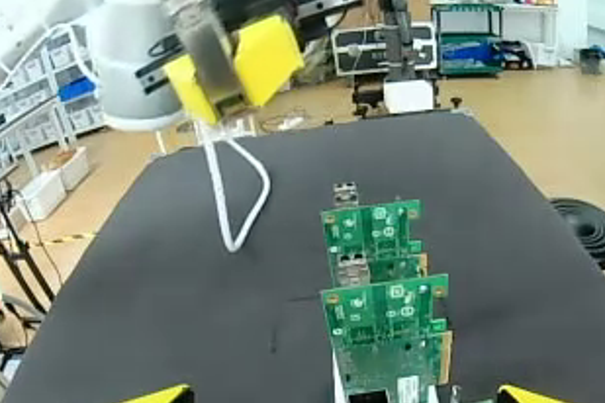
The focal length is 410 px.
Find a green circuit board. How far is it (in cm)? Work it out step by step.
Pixel: (388, 335)
Edge pixels: (335, 352), (449, 336)
Apparent size = √((449 - 335)² + (352 - 336)²) = 115 px
Actual size ≈ 6.6 cm
Depth = focal length × actual size / apparent size = 410 × 6.6 / 115 = 23.5 cm
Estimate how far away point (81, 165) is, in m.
2.842
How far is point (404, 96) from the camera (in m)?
2.279
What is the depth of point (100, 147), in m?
3.399
